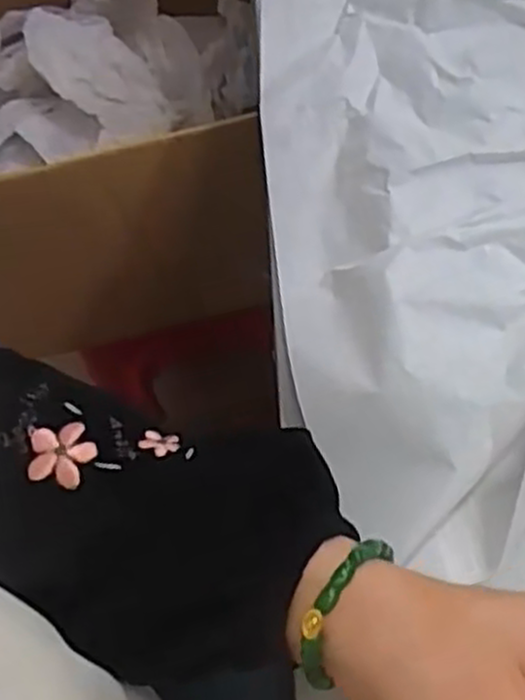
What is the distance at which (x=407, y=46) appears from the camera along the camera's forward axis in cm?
40.0

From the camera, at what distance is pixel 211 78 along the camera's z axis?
745 mm

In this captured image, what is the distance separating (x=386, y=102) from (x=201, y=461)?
0.22 meters

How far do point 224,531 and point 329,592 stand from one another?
0.06 meters

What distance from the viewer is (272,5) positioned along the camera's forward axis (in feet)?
1.36

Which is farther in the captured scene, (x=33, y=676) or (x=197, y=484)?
(x=197, y=484)

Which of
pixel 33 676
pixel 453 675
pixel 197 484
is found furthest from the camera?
pixel 197 484

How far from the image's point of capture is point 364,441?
1.015 feet

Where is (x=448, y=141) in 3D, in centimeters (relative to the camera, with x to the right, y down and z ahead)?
(9.3, -10.3, 36.6)

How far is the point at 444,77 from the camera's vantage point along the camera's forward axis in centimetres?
38.0

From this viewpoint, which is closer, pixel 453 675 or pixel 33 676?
pixel 453 675

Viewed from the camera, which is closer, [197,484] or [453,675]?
[453,675]

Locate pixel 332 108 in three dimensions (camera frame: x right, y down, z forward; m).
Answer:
(0.037, -0.125, 0.393)

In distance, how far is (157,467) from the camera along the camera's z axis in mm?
286

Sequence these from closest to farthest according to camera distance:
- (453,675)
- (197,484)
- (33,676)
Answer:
(453,675)
(33,676)
(197,484)

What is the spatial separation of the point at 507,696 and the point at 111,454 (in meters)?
0.16

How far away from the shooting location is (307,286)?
37.3 cm

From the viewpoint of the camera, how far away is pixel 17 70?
76.3 centimetres

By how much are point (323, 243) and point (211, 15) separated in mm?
567

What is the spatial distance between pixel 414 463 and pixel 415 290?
7.8 cm

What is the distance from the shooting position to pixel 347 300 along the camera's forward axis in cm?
35.1

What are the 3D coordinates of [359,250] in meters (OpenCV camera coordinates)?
(0.047, -0.047, 0.361)

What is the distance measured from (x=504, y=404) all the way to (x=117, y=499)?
0.502ft
